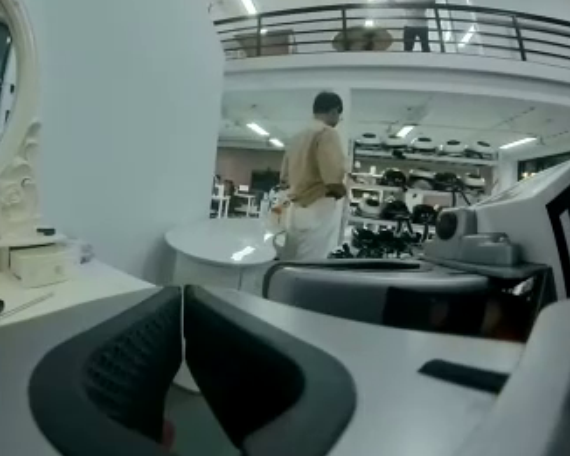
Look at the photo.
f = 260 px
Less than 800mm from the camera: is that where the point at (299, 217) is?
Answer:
No
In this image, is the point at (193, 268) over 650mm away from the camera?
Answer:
Yes
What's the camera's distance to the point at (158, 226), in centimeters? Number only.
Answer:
131.3
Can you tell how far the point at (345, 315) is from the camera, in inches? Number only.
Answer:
5.1
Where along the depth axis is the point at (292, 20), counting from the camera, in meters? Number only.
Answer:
3.593
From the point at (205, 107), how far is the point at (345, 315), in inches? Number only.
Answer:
70.9
